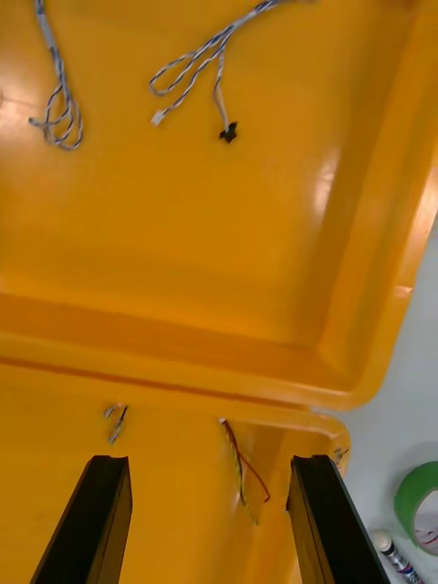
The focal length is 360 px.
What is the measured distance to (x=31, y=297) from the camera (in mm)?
268

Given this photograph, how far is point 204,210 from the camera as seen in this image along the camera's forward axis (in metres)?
0.27

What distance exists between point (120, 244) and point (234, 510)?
0.26 metres

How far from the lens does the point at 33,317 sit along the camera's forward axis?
239mm

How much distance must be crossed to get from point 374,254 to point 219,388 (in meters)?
0.14

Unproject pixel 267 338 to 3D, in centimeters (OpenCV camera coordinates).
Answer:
(4.6, 3.9, 29.6)

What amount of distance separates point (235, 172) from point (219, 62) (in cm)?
7.4

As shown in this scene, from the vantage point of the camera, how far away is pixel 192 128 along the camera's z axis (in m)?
0.25

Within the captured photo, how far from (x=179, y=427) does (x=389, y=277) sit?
201mm

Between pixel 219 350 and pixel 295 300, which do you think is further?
pixel 295 300

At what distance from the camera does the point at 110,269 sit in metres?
0.27

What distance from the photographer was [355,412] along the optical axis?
320mm

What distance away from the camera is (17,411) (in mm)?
284

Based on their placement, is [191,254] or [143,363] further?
[191,254]

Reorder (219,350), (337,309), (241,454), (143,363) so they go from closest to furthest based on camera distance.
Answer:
(143,363), (219,350), (337,309), (241,454)

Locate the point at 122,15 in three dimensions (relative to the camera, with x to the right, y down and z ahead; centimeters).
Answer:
(-5.9, -18.2, 23.5)

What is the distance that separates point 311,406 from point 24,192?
249 mm

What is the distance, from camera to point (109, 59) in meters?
0.24

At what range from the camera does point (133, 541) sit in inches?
12.63

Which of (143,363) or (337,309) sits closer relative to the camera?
(143,363)

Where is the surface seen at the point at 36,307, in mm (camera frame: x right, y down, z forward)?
(-124, 12, 256)

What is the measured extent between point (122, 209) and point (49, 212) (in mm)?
52

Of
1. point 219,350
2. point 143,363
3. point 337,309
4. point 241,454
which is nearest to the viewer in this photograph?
point 143,363
